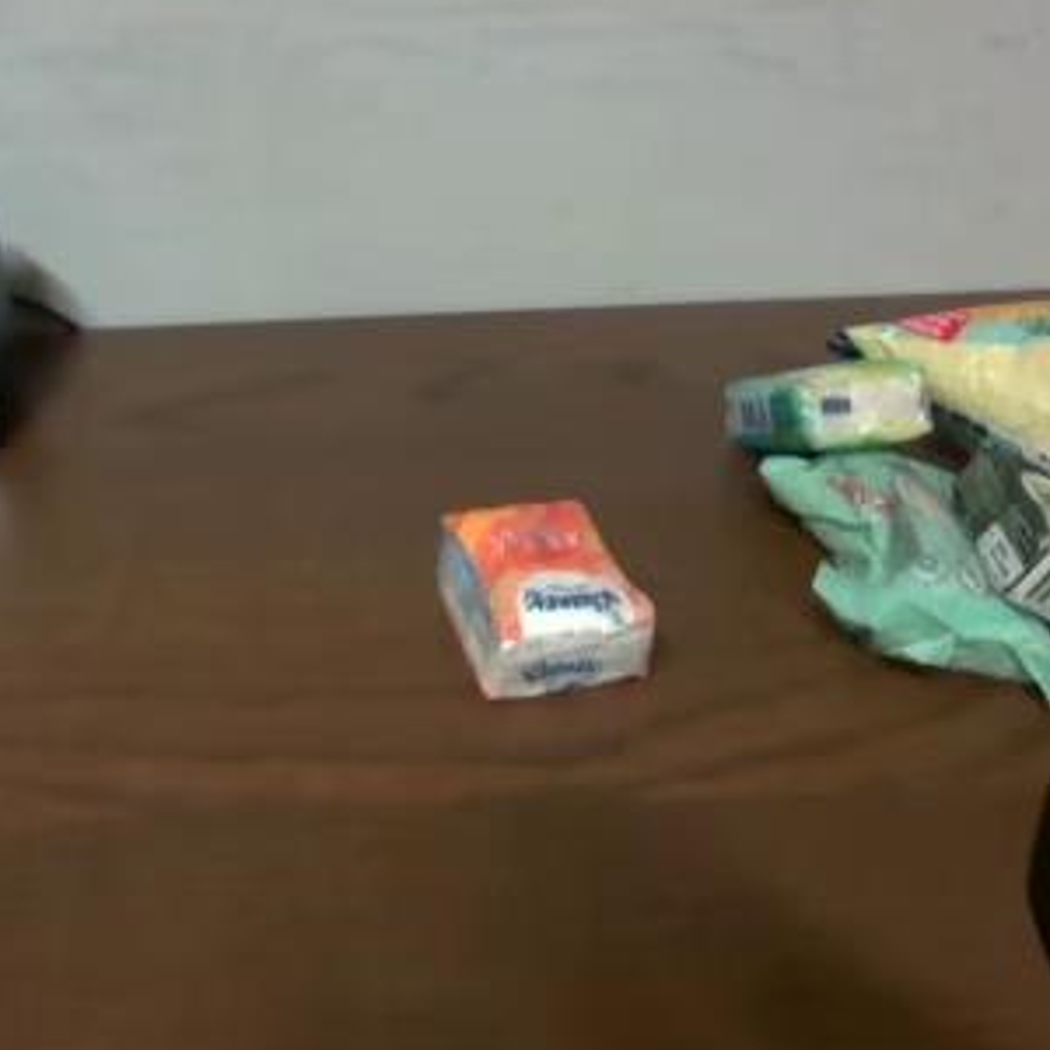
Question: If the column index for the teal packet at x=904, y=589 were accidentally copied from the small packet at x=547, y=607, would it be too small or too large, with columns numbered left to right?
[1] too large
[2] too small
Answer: 2

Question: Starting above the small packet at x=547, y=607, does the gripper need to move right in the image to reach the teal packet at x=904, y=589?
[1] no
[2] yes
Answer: 2

